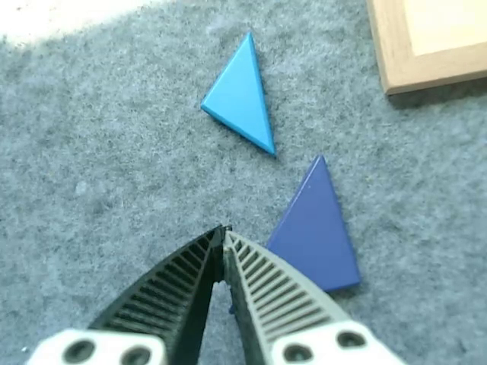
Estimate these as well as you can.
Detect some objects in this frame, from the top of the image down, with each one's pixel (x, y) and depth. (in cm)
- wooden tray: [419, 44]; 12.2 cm
- dark blue triangle block: [236, 99]; 12.8 cm
- dark blue triangle block: [311, 235]; 12.0 cm

